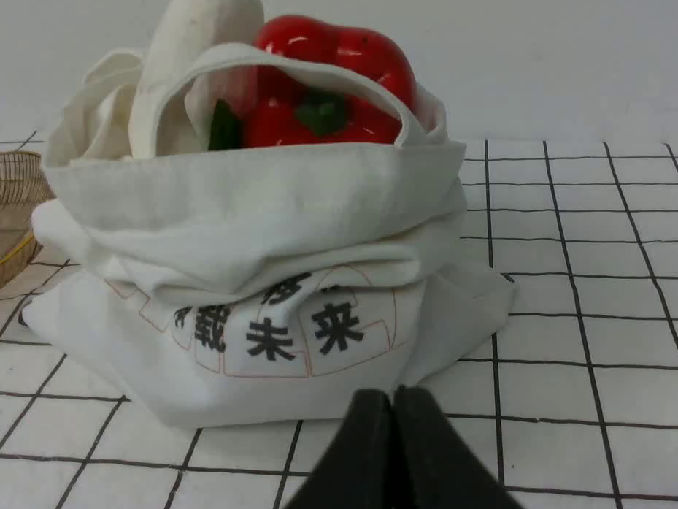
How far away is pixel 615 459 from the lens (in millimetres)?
91

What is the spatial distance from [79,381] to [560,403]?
23.6 centimetres

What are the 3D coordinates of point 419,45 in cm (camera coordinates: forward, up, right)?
(53.1, 16.7, 6.4)

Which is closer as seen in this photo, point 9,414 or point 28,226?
point 9,414

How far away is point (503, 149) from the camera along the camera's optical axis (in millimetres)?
553

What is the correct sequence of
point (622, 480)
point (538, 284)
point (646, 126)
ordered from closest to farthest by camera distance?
point (622, 480) → point (538, 284) → point (646, 126)

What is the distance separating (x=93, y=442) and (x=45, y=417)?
0.098 feet

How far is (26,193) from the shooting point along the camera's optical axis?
486 millimetres

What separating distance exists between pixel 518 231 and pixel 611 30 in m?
0.19

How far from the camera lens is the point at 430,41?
1.730 ft

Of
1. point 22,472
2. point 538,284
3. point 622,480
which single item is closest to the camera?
point 622,480

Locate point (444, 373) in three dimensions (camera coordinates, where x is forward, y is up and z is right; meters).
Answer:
(0.336, -0.061, 0.054)

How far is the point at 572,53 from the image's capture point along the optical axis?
1.707 ft

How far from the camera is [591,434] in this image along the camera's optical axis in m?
0.11

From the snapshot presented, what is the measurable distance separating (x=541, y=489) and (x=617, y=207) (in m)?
0.27

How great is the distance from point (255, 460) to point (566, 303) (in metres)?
0.20

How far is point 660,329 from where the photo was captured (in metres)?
0.36

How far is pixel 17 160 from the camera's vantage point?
1.660ft

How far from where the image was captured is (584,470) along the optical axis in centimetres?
10.9

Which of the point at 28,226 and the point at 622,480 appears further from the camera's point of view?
the point at 28,226

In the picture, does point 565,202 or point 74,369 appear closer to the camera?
point 74,369

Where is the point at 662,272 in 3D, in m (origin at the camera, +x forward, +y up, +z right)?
(0.402, -0.011, 0.198)

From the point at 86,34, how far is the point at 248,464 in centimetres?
43.4
